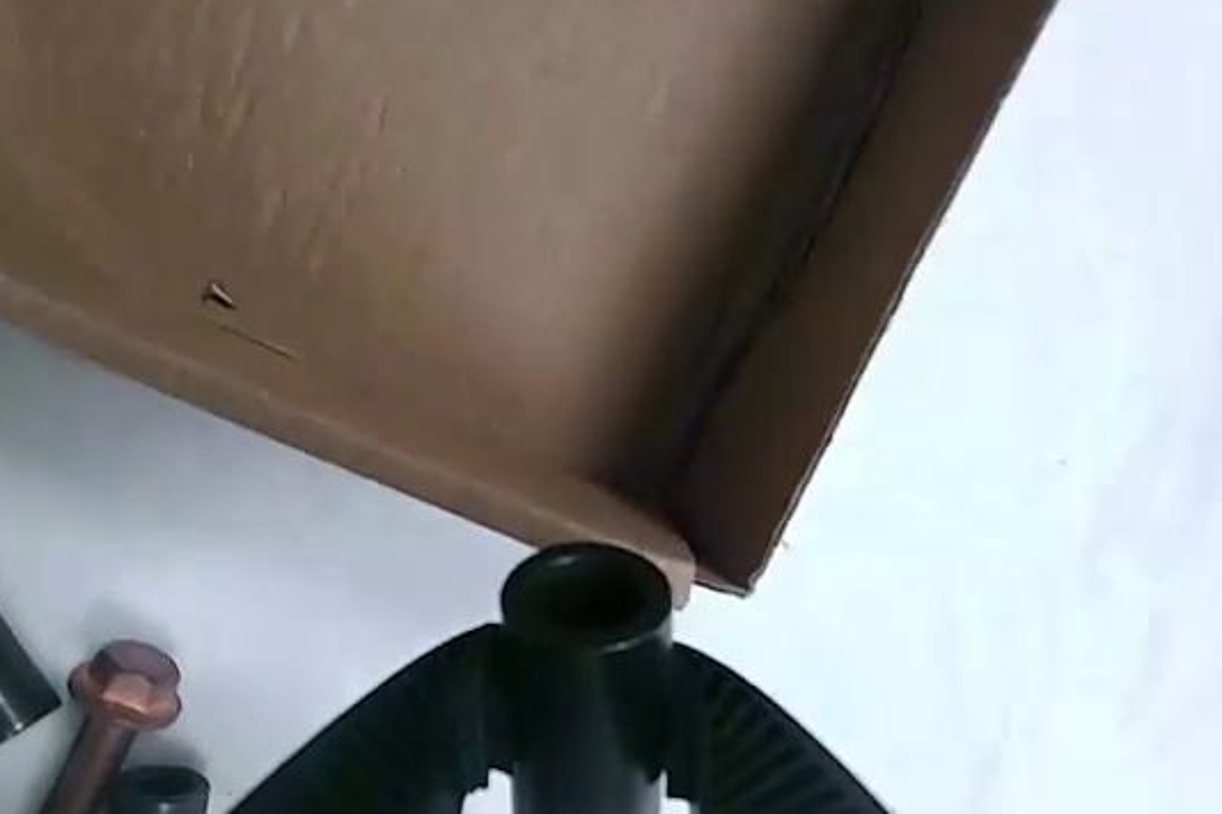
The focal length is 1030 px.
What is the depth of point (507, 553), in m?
0.195
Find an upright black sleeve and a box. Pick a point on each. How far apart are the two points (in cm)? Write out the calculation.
Upright black sleeve: pixel (585, 707), depth ≈ 11.7 cm
Box: pixel (436, 223), depth ≈ 18.5 cm
Offset in the image plane ≈ 8.0 cm
Depth offset = 18.5 − 11.7 = 6.8 cm
Straight-line distance = √(offset in the image plane² + depth offset²) = √(8.0² + 6.8²) = 10.5 cm
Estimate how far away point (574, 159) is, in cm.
18.5
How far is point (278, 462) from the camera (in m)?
0.192
